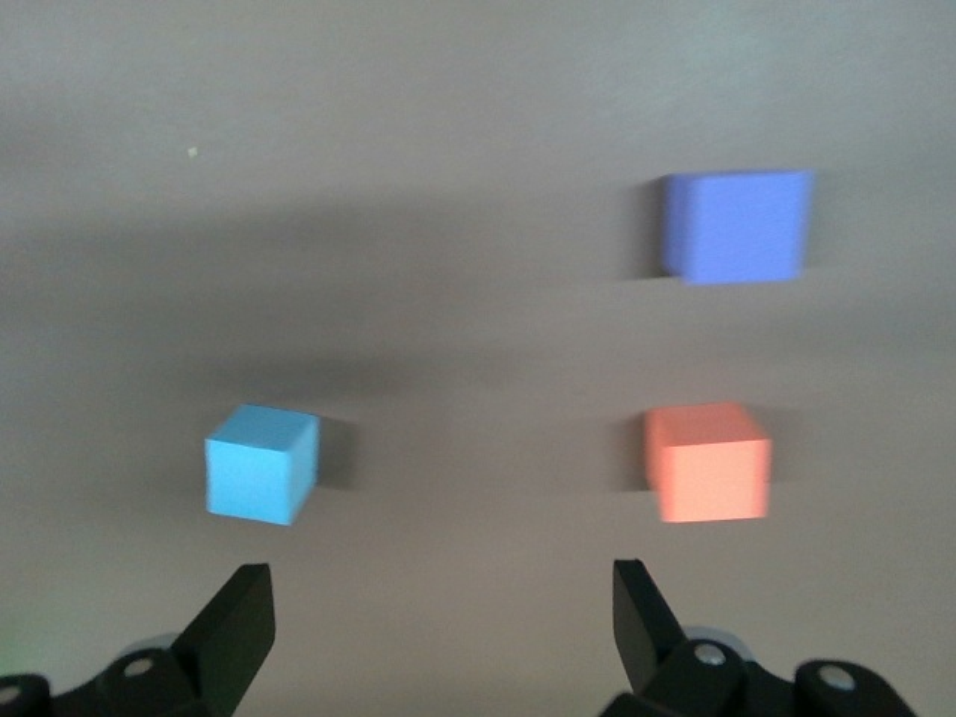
Operator: Suppose a straight sweep across the picture passes the blue block seen at (x=263, y=465) and then the purple block seen at (x=738, y=226). Does it end on the right or left side?
Robot: right
Operator: With the camera's leftward direction counted as positive, is the sideways correction the gripper needs to line up with the purple block seen at (x=738, y=226) negative or positive?
Robot: negative
Operator: Suppose the picture is rotated 180 degrees. Which side of the gripper would the orange block seen at (x=710, y=462) then be on, right or left?
Robot: left
Operator: When the gripper slides sideways to push the blue block seen at (x=263, y=465), which side of the gripper leads, right or left, from the camera's view?
Robot: left
Operator: When a scanner sweeps this picture from top to bottom, does it reach the orange block seen at (x=710, y=462) earlier than the purple block seen at (x=738, y=226)?
Robot: no
Operator: If you convert top-origin pixel y to y-up coordinates using y' = height - y, which has the smaller y', the blue block seen at (x=263, y=465) or the purple block seen at (x=738, y=226)?
Robot: the blue block
